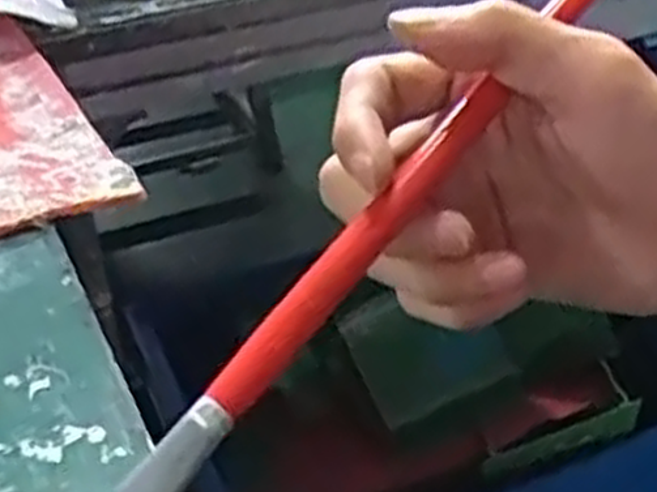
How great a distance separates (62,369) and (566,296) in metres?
0.17

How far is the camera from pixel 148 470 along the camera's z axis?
0.765 feet

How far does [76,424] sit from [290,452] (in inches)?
28.26

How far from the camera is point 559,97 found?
0.884 ft

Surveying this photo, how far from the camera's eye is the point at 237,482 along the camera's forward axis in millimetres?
1016

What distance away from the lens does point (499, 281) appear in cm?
27.6

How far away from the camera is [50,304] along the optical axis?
0.39m

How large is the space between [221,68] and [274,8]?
4.5cm

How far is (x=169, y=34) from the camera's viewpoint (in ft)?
1.83

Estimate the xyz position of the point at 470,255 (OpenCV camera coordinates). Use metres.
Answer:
(0.038, 0.003, 0.273)

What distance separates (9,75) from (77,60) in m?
0.06

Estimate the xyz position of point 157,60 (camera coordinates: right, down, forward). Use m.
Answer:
(-0.090, -0.097, 0.571)

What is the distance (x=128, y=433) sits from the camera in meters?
0.34

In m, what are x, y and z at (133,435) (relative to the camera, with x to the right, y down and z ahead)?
(-0.064, 0.063, 0.343)

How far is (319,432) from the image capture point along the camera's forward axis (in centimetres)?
106.4

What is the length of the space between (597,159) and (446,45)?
0.05m

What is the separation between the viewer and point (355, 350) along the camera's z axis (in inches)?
43.64
